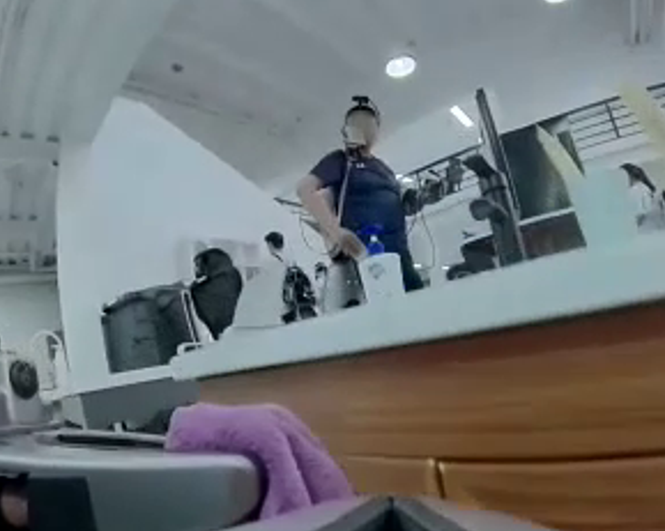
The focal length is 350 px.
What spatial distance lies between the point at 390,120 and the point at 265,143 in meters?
2.916

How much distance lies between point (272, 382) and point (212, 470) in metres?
0.174

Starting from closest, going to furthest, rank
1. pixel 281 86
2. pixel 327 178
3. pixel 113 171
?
1. pixel 327 178
2. pixel 113 171
3. pixel 281 86

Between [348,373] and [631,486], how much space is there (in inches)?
7.03

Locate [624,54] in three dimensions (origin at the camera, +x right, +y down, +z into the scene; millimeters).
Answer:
(4723, -3910, 4364)

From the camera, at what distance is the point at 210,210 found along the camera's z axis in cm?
432.9

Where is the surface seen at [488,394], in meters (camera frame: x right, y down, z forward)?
(0.081, 0.067, 0.160)

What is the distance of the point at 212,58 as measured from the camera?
5864 millimetres

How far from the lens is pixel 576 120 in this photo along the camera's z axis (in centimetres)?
499.6

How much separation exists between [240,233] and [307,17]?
12.535 feet

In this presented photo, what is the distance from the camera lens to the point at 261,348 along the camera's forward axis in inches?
10.30

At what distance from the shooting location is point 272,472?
0.117 metres

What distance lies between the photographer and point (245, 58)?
238.31 inches

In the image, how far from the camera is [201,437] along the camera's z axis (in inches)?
4.78

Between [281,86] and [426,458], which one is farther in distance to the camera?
[281,86]

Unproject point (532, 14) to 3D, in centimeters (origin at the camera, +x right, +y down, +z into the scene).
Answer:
(333.6, -470.2, 509.3)

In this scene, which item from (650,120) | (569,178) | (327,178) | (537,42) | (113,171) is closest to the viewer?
(650,120)

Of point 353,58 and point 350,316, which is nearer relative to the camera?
point 350,316

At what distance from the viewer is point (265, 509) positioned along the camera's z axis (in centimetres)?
10.9

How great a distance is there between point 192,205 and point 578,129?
6.058 m

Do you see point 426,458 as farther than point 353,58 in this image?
No

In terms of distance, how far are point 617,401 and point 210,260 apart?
219.2cm

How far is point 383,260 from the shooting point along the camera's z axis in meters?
0.594
